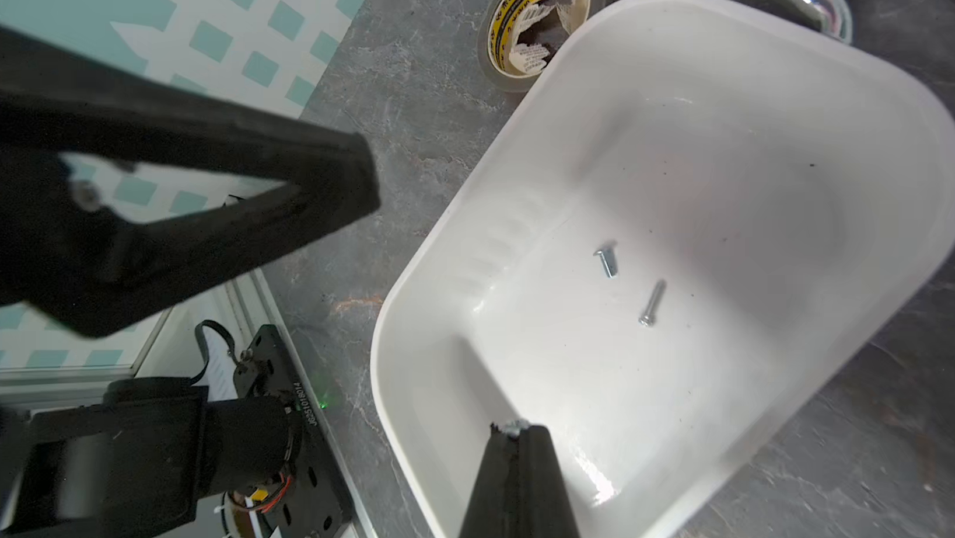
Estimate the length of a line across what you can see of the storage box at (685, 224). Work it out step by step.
Real span ≈ 25.1 cm
Edges: (417, 500), (857, 49)
Apparent span = √((857 − 417)² + (500 − 49)²) = 630 px
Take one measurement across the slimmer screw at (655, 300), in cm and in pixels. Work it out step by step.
Real span ≈ 2.4 cm
Edges: (644, 325), (664, 283)
Apparent span = √((664 − 644)² + (325 − 283)²) = 47 px
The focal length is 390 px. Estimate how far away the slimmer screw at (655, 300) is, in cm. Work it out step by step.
Depth = focal length × real span ÷ apparent span = 390 × 2.4 ÷ 47 = 19.9 cm
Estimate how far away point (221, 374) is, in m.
0.42
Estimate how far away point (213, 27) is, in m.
0.41
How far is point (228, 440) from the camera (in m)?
0.27
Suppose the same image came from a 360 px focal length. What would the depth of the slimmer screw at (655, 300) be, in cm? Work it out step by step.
Depth = focal length × real span ÷ apparent span = 360 × 2.4 ÷ 47 = 18.4 cm
